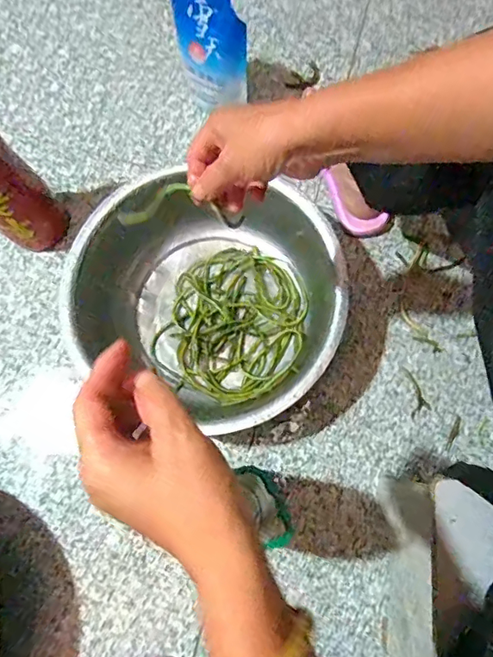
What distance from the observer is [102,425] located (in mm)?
253

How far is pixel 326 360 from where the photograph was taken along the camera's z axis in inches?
23.33

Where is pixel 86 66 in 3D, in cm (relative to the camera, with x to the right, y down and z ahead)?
(-25.0, -41.0, 85.0)

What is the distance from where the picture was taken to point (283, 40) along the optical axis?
2.759ft

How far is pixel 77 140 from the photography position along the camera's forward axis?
816 mm

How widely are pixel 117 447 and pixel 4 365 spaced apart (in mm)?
556

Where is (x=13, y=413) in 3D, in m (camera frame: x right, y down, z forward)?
(-0.316, 0.118, 0.712)

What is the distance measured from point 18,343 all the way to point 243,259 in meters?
0.339

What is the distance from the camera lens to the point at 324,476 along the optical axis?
0.662 m

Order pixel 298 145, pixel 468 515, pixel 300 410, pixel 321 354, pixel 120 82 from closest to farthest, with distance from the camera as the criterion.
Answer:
pixel 298 145, pixel 468 515, pixel 321 354, pixel 300 410, pixel 120 82

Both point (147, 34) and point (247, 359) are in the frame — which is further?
point (147, 34)

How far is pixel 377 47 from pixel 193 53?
0.306m

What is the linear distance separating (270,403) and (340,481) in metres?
0.159

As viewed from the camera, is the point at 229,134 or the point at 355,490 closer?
the point at 229,134

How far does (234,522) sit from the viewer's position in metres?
0.233

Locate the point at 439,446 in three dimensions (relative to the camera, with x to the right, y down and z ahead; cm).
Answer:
(25.9, 15.8, 65.9)

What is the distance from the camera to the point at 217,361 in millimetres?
701

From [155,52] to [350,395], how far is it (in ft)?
2.047

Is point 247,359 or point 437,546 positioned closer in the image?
point 437,546

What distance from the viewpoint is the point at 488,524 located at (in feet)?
1.373

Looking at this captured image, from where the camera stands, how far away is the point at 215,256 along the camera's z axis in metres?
0.735

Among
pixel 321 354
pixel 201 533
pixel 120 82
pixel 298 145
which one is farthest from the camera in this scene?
pixel 120 82

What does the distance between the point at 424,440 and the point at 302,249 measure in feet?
0.999
